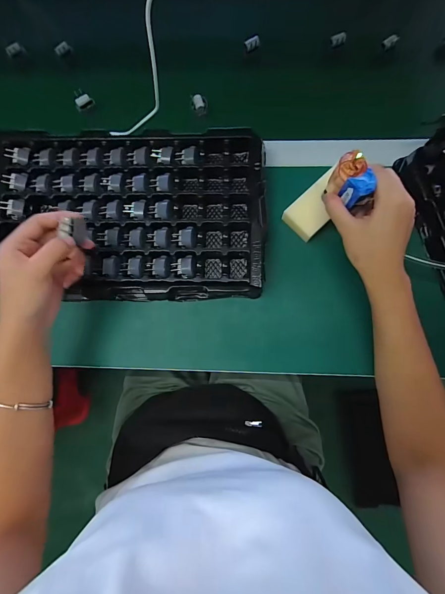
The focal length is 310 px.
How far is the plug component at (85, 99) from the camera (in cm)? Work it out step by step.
Edges: (79, 89), (79, 111)
Real span ≈ 3.4 cm
Span in pixels = 111 − 89 = 22 px
Distance from the camera = focal length × real span / span in pixels = 310 × 3.4 / 22 = 47.9 cm
